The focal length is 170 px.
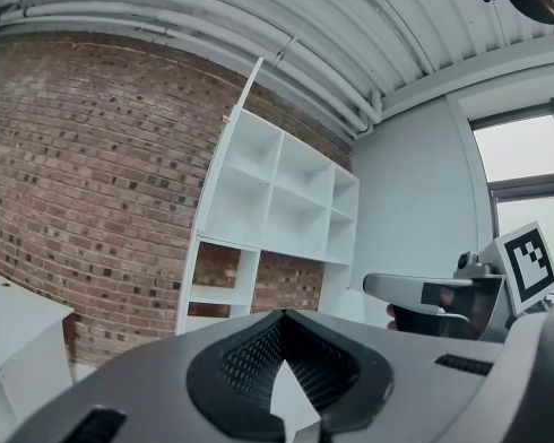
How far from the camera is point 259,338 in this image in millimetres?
75

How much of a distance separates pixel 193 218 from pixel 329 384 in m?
0.972

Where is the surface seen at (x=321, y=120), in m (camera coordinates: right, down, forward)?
(0.443, -1.020, 1.556)

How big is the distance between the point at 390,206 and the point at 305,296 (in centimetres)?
104.4

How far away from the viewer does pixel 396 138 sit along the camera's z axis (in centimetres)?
139.7

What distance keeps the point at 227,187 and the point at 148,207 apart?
1.453 feet

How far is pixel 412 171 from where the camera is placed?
1.219m

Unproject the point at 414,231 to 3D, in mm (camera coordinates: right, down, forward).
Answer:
(1059, 63, 1106)

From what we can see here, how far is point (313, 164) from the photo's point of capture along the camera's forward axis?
1.134 meters

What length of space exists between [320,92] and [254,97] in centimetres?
51.1

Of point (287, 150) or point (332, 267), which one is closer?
point (287, 150)

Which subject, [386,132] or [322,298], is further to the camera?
[386,132]

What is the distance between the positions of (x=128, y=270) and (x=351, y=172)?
2.012 metres

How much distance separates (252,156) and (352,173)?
1.180 meters

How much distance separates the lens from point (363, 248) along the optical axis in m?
1.404

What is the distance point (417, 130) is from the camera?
122.8 cm

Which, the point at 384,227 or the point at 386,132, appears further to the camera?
the point at 386,132

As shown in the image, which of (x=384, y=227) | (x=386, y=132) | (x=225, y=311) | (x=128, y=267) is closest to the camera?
(x=128, y=267)

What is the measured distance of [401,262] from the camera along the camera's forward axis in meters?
1.116

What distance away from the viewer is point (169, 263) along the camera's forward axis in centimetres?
80.4

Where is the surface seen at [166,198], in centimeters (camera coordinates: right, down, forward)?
(-59.3, -13.0, 82.8)

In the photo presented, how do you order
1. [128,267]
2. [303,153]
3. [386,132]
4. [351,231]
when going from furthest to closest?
[386,132], [351,231], [303,153], [128,267]

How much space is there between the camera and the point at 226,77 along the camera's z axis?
1.057 m
